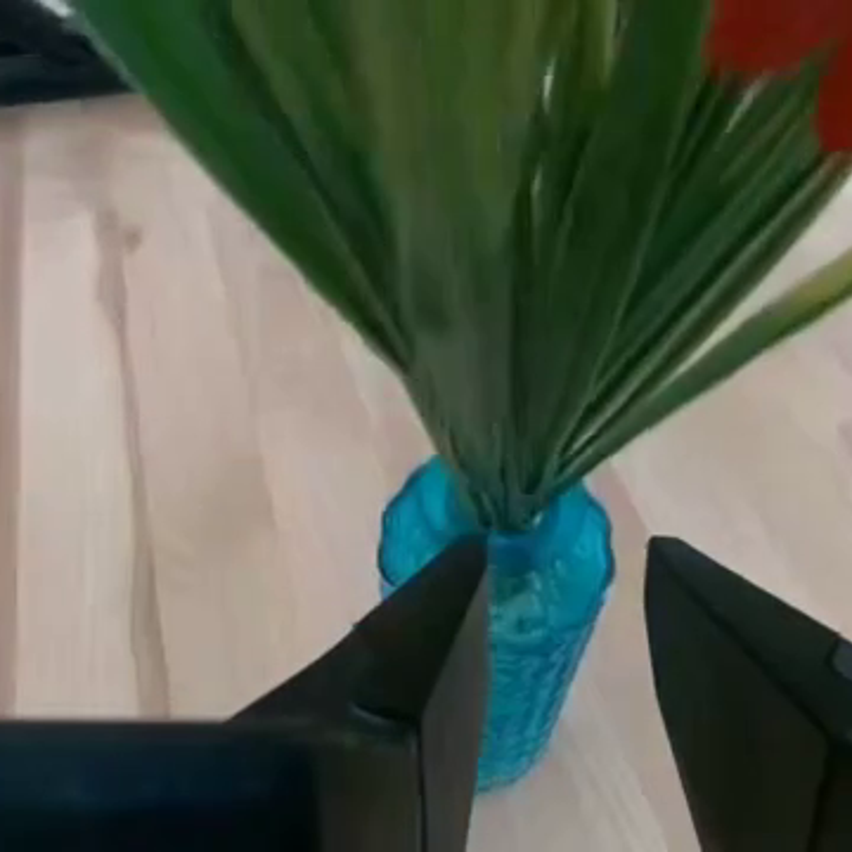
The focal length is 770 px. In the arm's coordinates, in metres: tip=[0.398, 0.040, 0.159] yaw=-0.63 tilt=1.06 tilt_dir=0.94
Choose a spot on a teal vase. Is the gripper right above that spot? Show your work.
Teal vase: pixel (552, 559)
Spot straight below the gripper: (530, 834)
Gap right in the image ≈ 0.000 m
Gap up in the image ≈ 0.026 m
Image right, in the arm's axes = (cos(yaw), sin(yaw)) = (cos(-0.63), sin(-0.63)) = (0.808, -0.589)
Image up, in the arm's axes = (-sin(yaw), cos(yaw)) = (0.589, 0.808)
Move = gap right * image right + gap up * image up = 0.000 * (0.808, -0.589) + 0.026 * (0.589, 0.808) = (0.015, 0.021) m
Target = tip + move = (0.398, 0.040) + (0.015, 0.021) = (0.413, 0.061) m
Length of the move = sqrt(0.015^2 + 0.021^2) = 0.026 m
Lined up (within 0.02 m)? 0.026 >= 0.02, so no
